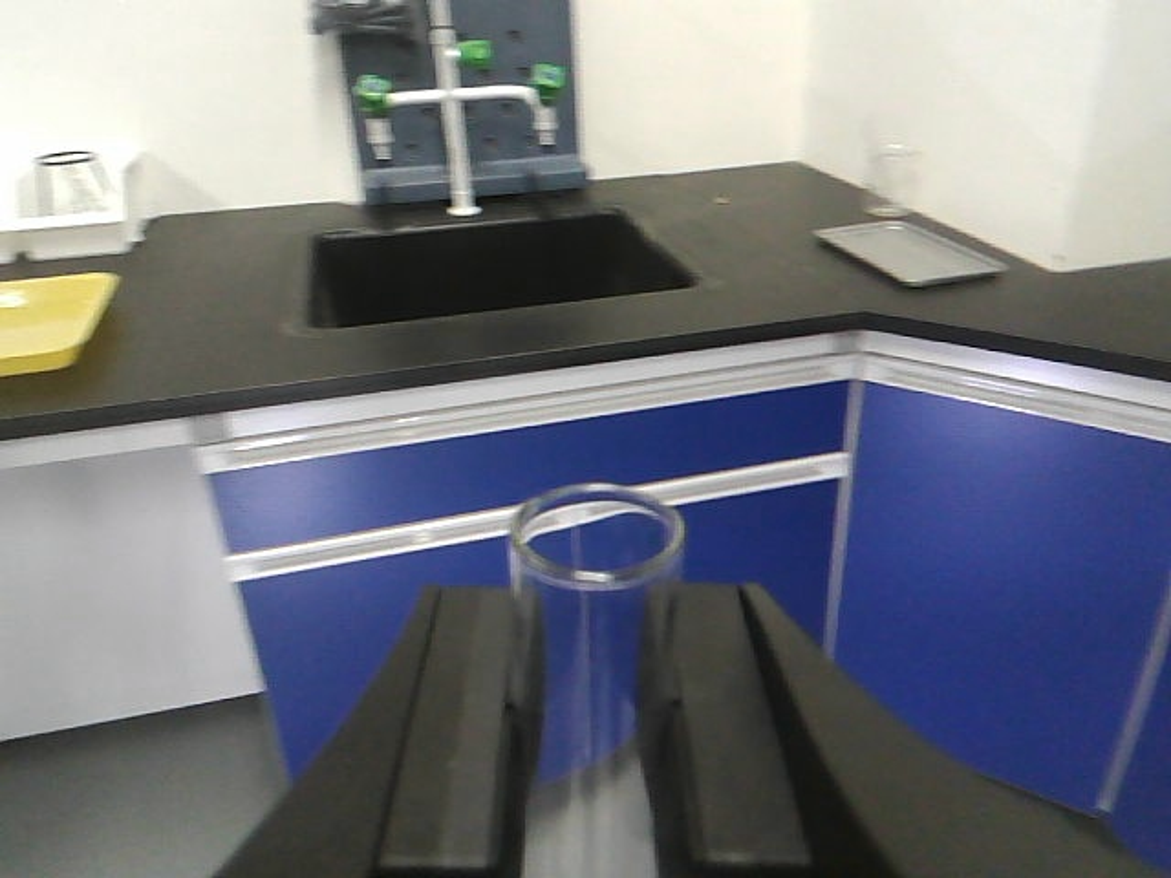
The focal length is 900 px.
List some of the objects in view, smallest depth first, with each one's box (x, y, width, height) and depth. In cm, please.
- yellow tray: [0, 273, 119, 104]; 112.0 cm
- blue cabinet: [212, 382, 633, 392]; 113.0 cm
- blue cabinet: [836, 386, 335, 424]; 117.1 cm
- white faucet: [353, 0, 211, 216]; 122.7 cm
- silver tray: [814, 221, 192, 66]; 123.8 cm
- white dish rack: [0, 145, 145, 118]; 131.7 cm
- clear glass cup: [35, 150, 77, 66]; 138.0 cm
- clear glass cup: [862, 141, 58, 77]; 141.9 cm
- black sink: [309, 210, 386, 117]; 145.8 cm

